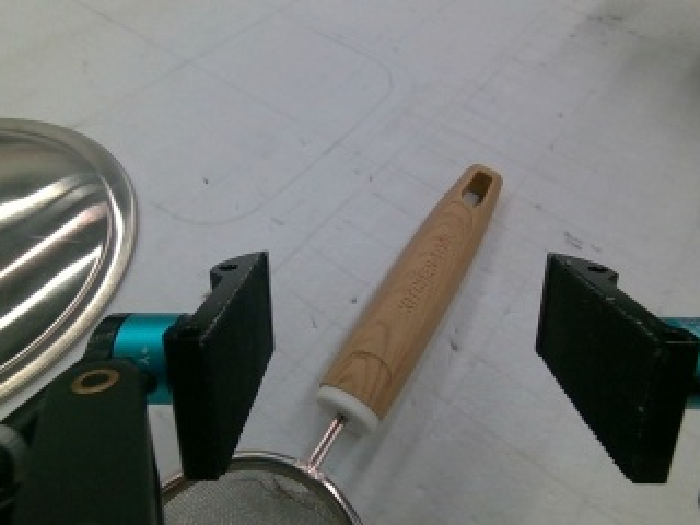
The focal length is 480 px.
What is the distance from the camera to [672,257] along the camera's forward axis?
19.4 centimetres

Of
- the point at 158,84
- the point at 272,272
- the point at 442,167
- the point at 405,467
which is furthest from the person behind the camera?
the point at 158,84

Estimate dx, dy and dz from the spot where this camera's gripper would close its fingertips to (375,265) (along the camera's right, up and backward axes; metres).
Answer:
(-0.003, 0.006, -0.071)

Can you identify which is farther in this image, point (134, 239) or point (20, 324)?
point (134, 239)

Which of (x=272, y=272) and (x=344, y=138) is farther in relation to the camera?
(x=344, y=138)

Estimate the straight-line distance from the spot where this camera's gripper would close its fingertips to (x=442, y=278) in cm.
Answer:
5.3

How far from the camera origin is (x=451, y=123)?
0.235m

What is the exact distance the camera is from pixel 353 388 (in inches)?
5.35

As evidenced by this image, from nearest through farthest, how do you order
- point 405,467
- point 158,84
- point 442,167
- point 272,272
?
point 405,467 → point 272,272 → point 442,167 → point 158,84

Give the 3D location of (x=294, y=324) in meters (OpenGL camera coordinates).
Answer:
(-0.019, -0.022, -0.168)

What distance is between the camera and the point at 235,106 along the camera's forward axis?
235mm

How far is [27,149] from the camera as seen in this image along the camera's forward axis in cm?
20.6

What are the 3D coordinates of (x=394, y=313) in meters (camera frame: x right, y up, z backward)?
(0.014, -0.016, -0.152)

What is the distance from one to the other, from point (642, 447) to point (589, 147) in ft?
0.641

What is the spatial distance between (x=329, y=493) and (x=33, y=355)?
10.4 centimetres

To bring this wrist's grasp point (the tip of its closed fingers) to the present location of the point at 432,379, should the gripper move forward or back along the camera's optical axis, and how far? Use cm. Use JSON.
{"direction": "forward", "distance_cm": 4.5}

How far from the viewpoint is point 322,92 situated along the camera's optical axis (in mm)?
244

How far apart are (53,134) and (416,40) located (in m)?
0.197

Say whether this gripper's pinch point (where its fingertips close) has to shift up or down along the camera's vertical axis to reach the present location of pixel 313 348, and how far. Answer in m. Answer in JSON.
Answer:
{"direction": "down", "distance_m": 0.022}

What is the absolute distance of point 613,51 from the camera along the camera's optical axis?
28.2 cm

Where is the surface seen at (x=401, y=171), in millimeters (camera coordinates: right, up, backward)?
(23, 41, -214)

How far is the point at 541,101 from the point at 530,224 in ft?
0.291

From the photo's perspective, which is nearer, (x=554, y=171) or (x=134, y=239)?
(x=134, y=239)

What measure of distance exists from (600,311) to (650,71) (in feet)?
0.859

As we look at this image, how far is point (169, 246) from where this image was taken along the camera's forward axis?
0.607 ft

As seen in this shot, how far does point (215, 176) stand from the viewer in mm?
207

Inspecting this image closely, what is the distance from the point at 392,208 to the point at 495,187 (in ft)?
0.143
